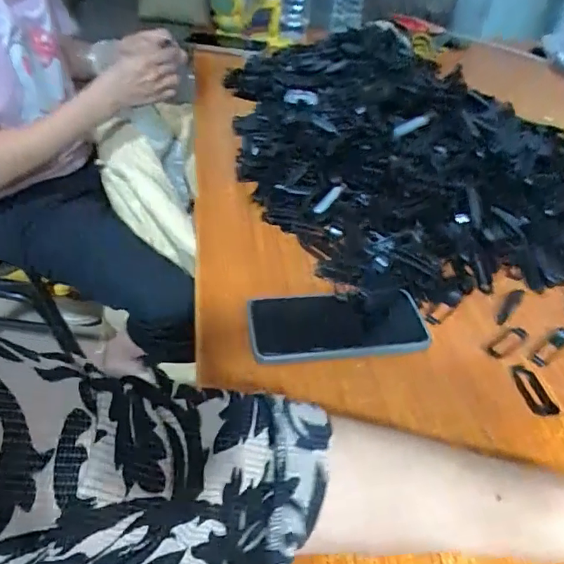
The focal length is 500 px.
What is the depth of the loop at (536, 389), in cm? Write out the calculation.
Edges: (513, 365), (550, 415)
Physical size across the line of sight ≈ 5.4 cm
Size in the image = √((550 − 513)² + (415 − 365)²) = 62 px
Depth = focal length × physical size / size in the image = 500 × 5.4 / 62 = 43.5 cm
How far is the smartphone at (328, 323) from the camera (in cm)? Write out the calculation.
Edges: (249, 333), (424, 322)
Physical size across the line of sight ≈ 16.3 cm
Size in the image = √((424 − 249)² + (333 − 322)²) = 175 px
Depth = focal length × physical size / size in the image = 500 × 16.3 / 175 = 46.6 cm
